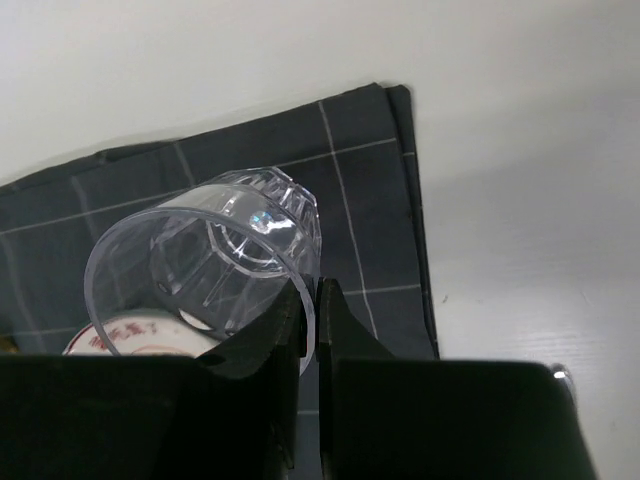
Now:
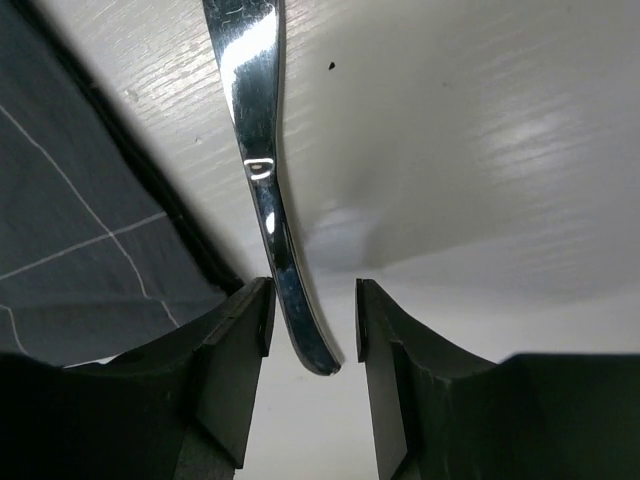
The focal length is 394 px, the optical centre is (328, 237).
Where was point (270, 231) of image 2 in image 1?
out of view
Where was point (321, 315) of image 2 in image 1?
out of view
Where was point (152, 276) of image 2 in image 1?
out of view
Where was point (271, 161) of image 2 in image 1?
out of view
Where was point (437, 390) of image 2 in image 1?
on the gripper
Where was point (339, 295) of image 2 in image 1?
out of view
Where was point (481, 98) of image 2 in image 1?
out of view
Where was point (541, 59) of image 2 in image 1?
out of view
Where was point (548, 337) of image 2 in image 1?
out of view
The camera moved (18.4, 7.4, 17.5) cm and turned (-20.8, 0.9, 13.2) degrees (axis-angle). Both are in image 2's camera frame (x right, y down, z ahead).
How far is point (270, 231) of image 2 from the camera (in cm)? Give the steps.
Match in image 1: out of view, so can't triangulate
Estimated depth: about 15.0 cm
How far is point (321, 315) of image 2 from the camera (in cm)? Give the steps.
Match in image 1: out of view, so can't triangulate
Estimated depth: about 17.5 cm
